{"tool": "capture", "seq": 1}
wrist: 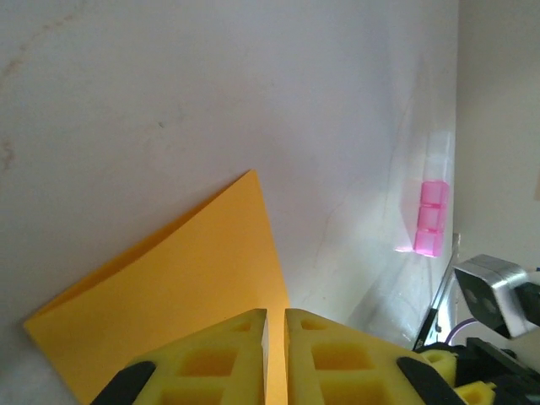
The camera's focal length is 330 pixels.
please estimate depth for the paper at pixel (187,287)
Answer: The paper at pixel (187,287) sits about 125 mm away.
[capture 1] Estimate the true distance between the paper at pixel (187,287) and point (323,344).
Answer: It's about 69 mm.
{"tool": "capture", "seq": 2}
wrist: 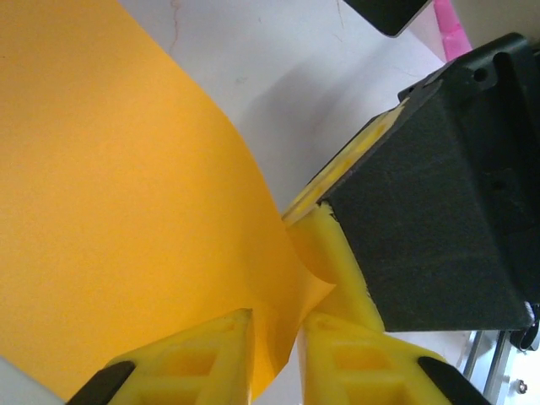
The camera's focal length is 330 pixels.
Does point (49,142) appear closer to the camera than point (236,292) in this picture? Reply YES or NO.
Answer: YES
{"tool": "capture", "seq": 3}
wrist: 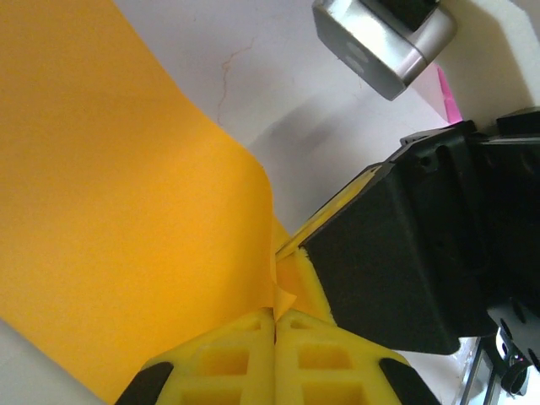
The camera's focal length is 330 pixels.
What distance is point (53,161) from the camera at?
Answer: It's roughly 110 mm from the lens.
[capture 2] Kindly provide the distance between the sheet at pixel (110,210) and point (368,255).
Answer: Estimated: 87 mm.
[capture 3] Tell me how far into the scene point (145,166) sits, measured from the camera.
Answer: Close to 128 mm.
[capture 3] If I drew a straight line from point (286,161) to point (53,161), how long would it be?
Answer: I'd say 102 mm.
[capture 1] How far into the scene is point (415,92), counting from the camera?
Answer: Maybe 328 mm.
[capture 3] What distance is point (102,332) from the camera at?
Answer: Depth: 112 mm.
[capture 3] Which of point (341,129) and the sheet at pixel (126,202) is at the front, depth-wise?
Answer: The sheet at pixel (126,202) is in front.
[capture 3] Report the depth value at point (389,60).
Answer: About 96 mm.
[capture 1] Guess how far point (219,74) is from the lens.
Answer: The camera is 127 mm from point (219,74).
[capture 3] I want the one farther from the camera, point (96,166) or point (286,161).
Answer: Point (286,161) is the farther one.
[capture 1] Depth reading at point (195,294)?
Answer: Roughly 128 mm from the viewpoint.
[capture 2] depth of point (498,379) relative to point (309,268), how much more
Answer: 158 mm farther.
